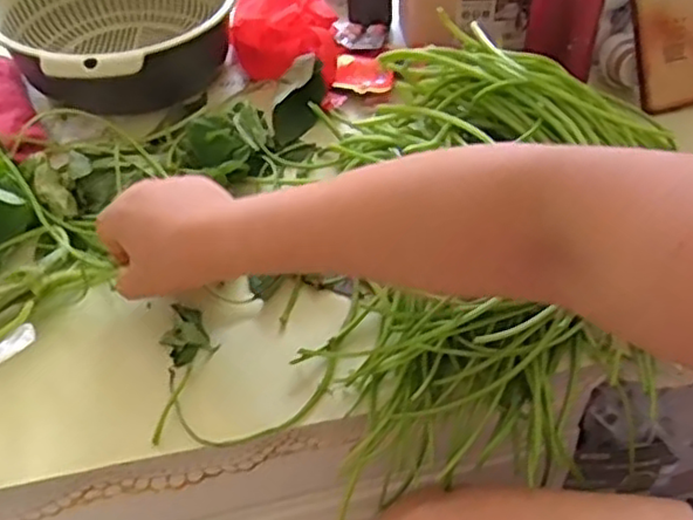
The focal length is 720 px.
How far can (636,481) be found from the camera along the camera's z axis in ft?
2.349

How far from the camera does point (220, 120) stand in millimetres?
625

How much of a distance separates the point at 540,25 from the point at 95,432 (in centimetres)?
49.7

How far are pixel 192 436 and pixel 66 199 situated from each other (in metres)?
0.239

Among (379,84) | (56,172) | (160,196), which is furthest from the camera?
(379,84)

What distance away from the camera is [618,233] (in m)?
0.321

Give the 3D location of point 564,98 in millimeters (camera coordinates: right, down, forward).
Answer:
(164, -120, 524)

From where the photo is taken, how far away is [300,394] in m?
0.473

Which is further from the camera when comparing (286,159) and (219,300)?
(286,159)

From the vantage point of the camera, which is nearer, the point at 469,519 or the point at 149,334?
the point at 469,519

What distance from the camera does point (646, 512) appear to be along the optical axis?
438mm

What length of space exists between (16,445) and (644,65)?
62.1 cm

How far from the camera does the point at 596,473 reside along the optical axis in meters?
0.695

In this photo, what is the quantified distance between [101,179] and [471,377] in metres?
0.338

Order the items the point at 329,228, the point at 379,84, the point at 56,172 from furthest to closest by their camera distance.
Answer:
the point at 379,84 > the point at 56,172 > the point at 329,228

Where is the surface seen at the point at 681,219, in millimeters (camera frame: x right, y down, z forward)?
(144, -17, 296)

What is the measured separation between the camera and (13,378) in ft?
1.657

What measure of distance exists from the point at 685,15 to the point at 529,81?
243mm

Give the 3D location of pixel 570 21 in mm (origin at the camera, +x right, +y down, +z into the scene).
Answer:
(203, -215, 634)

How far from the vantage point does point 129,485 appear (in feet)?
1.613

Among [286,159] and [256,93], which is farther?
[256,93]

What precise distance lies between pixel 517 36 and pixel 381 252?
40.5 centimetres

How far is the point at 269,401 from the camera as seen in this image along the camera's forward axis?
47.6 centimetres
